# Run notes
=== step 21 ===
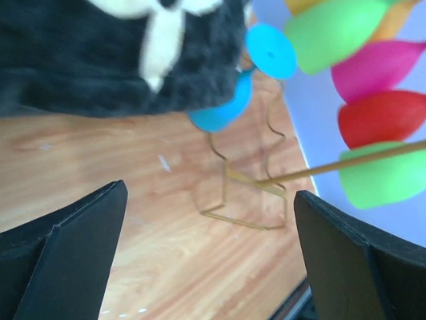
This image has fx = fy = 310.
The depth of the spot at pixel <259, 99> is 0.644 m.
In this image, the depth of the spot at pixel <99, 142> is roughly 0.382 m.
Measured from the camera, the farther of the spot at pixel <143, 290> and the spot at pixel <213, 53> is the spot at pixel <143, 290>.
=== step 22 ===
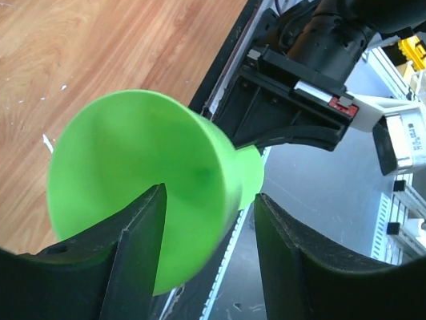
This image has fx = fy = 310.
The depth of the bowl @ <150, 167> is 0.171 m.
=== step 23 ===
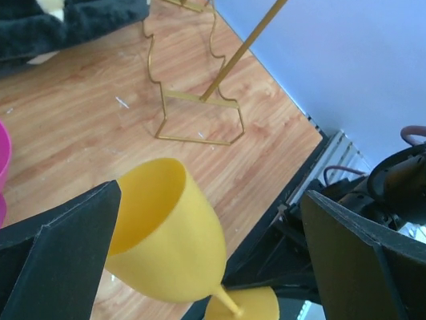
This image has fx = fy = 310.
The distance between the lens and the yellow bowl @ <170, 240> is 0.186 m.
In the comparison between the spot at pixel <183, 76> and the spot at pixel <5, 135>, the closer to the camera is the spot at pixel <5, 135>.
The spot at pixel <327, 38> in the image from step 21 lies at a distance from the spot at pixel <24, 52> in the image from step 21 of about 0.324 m.
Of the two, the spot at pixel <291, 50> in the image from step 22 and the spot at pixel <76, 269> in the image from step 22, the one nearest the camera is the spot at pixel <76, 269> in the image from step 22.
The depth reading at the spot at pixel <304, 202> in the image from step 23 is 0.144 m.
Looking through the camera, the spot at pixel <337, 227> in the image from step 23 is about 0.106 m away.
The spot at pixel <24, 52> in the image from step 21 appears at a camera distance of 0.185 m.
